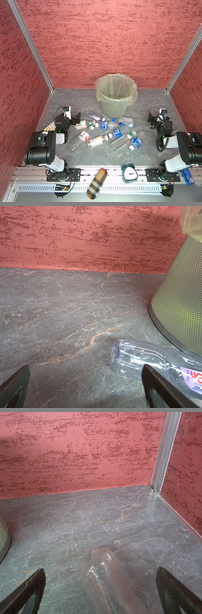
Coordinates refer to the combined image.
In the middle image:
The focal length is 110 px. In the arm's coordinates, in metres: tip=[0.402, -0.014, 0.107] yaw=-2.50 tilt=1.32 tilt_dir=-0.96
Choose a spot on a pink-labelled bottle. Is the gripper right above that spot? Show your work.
Pink-labelled bottle: pixel (152, 360)
Spot straight below the gripper: (76, 402)
Error right in the picture ≈ 0.104 m
Error up in the picture ≈ 0.037 m
Picture right, in the arm's axes = (cos(yaw), sin(yaw)) = (cos(-2.50), sin(-2.50)) = (-0.801, -0.598)
Picture up, in the arm's axes = (-sin(yaw), cos(yaw)) = (0.598, -0.801)
Move = error right × picture right + error up × picture up = 0.104 × (-0.801, -0.598) + 0.037 × (0.598, -0.801) = (-0.061, -0.092) m
Target = tip + move = (0.402, -0.014) + (-0.061, -0.092) = (0.341, -0.106) m
Length of the move = √((-0.061)² + (-0.092)²) = 0.110 m
Lined up (within 0.02 m)? 0.110 ≥ 0.02, so no
